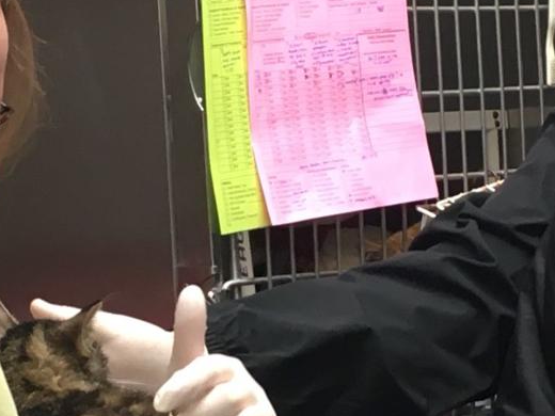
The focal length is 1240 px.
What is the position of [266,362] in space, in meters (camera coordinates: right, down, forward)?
(-0.01, 0.16, 1.25)

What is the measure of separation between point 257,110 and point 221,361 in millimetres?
343

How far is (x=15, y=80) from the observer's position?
101 cm

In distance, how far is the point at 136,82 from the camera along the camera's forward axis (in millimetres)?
1286

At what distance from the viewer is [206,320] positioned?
1.21 meters

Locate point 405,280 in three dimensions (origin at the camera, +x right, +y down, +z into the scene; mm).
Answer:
(141, 80, 1373)

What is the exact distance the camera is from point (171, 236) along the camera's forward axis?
1.28 metres

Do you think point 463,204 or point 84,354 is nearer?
point 84,354

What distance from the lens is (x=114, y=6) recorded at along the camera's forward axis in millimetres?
1294

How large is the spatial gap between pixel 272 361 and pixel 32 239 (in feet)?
0.99

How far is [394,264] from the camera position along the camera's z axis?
138 cm

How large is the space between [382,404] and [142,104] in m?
0.41

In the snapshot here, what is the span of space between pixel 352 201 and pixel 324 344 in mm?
195

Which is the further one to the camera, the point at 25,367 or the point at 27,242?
the point at 27,242

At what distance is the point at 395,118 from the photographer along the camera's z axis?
1443 mm

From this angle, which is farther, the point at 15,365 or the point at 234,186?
the point at 234,186

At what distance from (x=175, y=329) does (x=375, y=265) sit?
0.33m

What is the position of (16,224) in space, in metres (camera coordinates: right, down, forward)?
(-0.28, 0.02, 1.35)

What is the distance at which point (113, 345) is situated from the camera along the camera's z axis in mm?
1164

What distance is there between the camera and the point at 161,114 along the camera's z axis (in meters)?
1.28

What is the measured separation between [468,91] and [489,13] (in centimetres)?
11
